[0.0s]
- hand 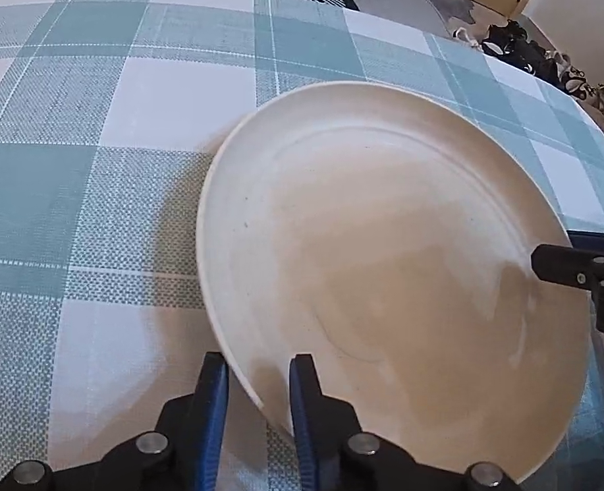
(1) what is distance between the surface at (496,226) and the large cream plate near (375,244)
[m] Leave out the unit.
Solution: 0.08
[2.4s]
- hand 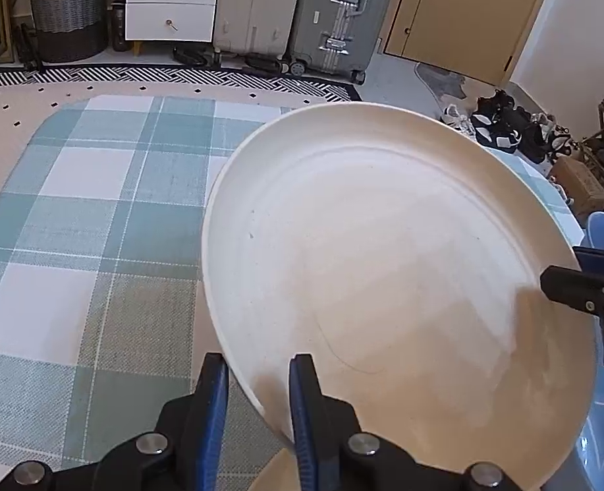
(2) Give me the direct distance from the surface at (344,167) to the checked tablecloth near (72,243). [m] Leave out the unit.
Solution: 0.22
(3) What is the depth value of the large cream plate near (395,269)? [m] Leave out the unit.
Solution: 0.19
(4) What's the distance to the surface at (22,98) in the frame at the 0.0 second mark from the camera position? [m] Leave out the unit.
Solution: 0.16
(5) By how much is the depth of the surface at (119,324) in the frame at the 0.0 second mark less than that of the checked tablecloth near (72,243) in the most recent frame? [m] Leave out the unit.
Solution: 0.15
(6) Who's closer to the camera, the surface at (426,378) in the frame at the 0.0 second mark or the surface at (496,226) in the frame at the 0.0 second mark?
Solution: surface at (426,378) in the frame at the 0.0 second mark
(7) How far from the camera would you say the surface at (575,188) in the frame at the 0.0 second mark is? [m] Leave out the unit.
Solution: 0.27
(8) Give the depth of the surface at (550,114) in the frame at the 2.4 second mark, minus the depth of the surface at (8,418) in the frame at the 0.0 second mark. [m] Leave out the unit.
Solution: 1.74
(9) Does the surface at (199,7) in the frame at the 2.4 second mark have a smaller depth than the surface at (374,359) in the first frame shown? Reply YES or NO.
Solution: NO
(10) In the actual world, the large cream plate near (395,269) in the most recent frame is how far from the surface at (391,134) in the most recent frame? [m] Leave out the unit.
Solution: 0.07
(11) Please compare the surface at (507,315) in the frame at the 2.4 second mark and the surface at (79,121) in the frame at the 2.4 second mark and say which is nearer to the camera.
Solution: surface at (507,315) in the frame at the 2.4 second mark
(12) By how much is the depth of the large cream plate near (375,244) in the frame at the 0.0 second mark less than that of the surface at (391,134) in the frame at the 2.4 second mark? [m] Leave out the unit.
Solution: 0.03
